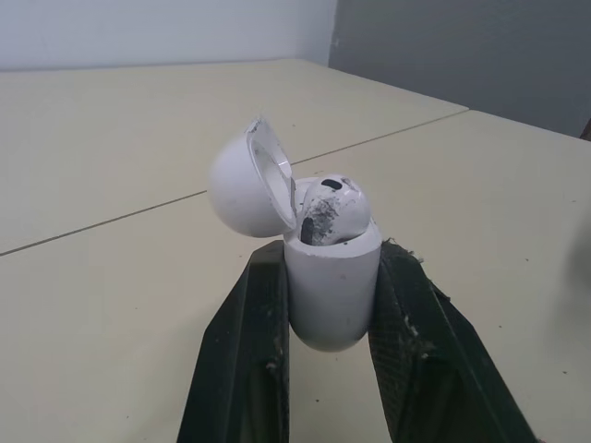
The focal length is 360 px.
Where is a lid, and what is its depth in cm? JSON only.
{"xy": [251, 189], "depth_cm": 6.6}
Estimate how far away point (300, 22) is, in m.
0.801
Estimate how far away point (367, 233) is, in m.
0.073
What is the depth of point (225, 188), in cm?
6.8
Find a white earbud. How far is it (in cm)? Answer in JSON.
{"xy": [335, 214], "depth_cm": 7.0}
